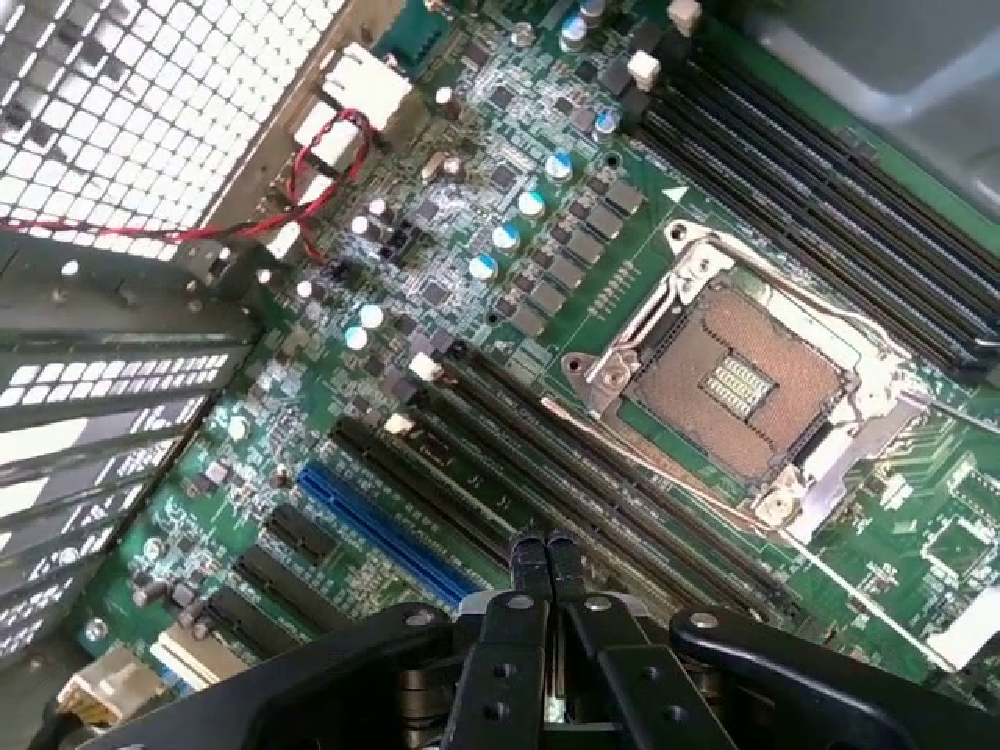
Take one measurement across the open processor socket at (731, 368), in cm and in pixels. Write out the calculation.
True size ≈ 8.8 cm
Edge pixels: (636, 309), (874, 457)
Size in the image = √((874 − 636)² + (457 − 309)²) = 280 px
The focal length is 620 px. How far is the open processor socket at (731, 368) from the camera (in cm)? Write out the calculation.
Depth = focal length × true size ÷ size in the image = 620 × 8.8 ÷ 280 = 19.5 cm
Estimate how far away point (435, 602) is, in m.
0.224
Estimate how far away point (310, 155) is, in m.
0.192
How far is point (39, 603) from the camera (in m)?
0.213
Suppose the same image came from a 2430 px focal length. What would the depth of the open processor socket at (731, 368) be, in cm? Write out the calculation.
Depth = focal length × true size ÷ size in the image = 2430 × 8.8 ÷ 280 = 76.4 cm
